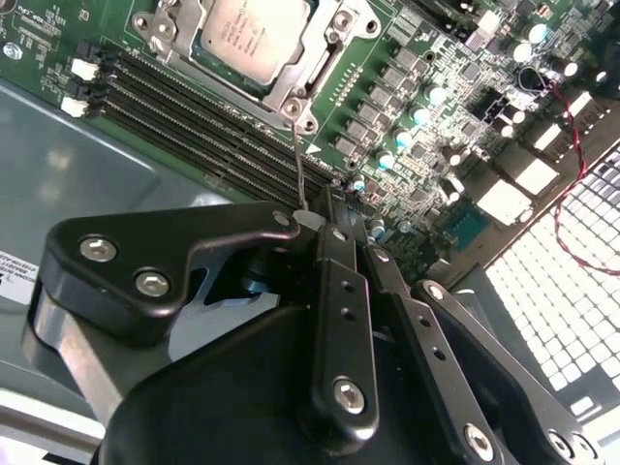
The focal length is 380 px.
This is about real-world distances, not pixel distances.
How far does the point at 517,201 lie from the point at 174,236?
0.566 feet

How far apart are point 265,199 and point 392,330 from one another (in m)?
0.149

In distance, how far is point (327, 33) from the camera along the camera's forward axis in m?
0.180

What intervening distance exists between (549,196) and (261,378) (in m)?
0.180

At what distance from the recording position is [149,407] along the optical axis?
5.5 centimetres

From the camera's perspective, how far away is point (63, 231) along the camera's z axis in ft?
0.235

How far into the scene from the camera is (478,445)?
6.3 cm

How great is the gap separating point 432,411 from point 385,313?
0.033m

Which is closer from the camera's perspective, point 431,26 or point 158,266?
point 158,266

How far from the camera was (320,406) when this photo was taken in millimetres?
60

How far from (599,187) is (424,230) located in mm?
91

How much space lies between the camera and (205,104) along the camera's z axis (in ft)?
0.655

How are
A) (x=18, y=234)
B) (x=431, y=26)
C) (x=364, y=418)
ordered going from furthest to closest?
(x=431, y=26), (x=18, y=234), (x=364, y=418)

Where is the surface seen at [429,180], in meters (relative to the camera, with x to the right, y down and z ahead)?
(0.069, -0.029, 0.219)

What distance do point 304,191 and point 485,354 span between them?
14.5 cm

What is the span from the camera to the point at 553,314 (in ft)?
0.515

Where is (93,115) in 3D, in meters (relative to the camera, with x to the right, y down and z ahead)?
(-0.113, -0.060, 0.199)

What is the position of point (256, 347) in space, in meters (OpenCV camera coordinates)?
(-0.010, 0.023, 0.074)

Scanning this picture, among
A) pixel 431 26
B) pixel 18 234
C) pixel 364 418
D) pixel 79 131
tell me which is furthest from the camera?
pixel 79 131

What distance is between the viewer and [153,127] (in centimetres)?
20.7

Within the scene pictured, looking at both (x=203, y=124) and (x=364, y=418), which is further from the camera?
(x=203, y=124)

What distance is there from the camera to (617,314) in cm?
13.5
